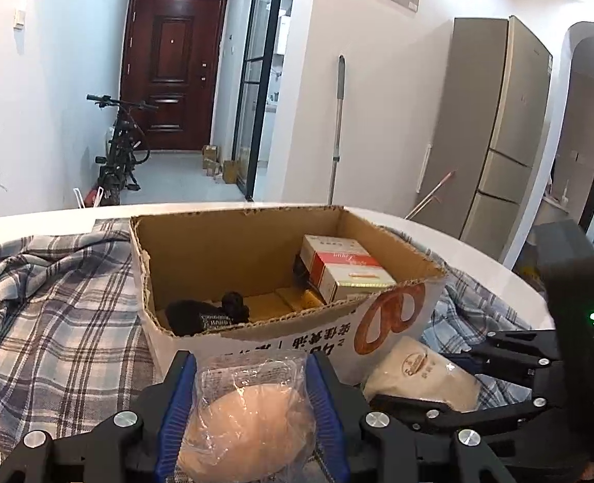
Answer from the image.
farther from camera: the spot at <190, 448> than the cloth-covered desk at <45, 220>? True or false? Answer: false
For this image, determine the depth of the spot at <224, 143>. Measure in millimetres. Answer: 3407 millimetres, roughly.
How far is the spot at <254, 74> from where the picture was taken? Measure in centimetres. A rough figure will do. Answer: About 251 centimetres.
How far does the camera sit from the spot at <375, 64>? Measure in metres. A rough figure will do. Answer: About 1.51 metres.
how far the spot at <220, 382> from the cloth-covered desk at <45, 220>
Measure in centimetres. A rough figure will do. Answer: They're about 45 centimetres apart.
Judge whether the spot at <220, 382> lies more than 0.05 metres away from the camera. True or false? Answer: true
